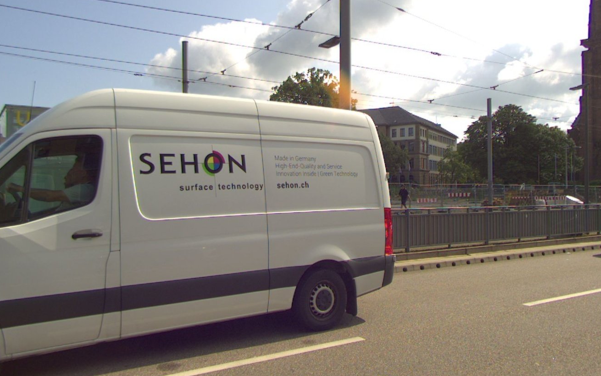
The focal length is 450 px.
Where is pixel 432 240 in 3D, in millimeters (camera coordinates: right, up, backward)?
(1791, -689, -6237)

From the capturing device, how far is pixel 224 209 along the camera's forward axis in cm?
479

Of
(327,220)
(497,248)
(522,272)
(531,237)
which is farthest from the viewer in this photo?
(531,237)

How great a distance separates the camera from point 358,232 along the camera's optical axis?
5.50 m

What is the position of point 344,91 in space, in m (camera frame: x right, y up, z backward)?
(7.42, 15.91, -77.05)

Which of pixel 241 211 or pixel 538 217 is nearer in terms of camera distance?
pixel 241 211

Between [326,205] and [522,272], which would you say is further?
[522,272]

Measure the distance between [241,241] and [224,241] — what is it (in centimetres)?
20

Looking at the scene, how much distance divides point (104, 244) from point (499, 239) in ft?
37.1

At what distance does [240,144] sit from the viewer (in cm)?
478

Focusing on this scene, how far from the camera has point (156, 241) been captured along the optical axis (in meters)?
4.17

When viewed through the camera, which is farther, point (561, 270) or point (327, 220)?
point (561, 270)

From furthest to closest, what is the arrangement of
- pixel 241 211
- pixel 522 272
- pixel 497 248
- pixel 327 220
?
pixel 497 248
pixel 522 272
pixel 327 220
pixel 241 211

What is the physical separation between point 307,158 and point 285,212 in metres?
0.69

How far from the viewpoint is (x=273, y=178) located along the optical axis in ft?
16.2

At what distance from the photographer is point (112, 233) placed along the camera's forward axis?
4.08 meters

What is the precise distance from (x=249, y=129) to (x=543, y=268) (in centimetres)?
758

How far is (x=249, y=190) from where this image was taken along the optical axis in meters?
4.95

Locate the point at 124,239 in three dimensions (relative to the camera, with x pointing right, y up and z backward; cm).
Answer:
(-162, -45, -405)

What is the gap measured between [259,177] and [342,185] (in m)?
1.14

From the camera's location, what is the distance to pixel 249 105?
16.1 feet

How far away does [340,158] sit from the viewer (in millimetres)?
5485

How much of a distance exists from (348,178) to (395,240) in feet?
3.29
